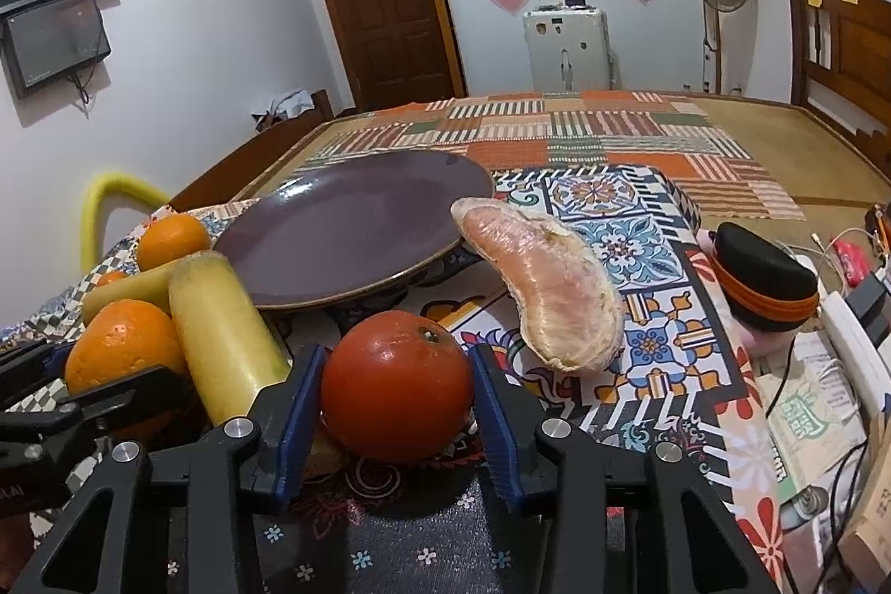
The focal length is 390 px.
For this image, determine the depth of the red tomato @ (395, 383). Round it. Somewhere near 10cm.
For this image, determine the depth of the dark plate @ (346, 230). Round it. Somewhere near 26cm.
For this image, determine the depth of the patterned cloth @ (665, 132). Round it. Somewhere near 72cm.
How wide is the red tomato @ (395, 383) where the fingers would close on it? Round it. I'd say 4cm.
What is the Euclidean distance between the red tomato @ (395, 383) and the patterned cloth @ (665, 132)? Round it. It comes to 95cm.
